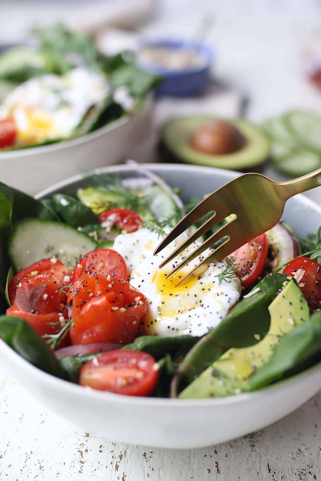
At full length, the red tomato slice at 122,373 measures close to 0.03 m.
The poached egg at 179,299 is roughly 0.07 m across.
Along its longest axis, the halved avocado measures 0.09 m.
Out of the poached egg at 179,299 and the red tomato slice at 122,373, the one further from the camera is the poached egg.
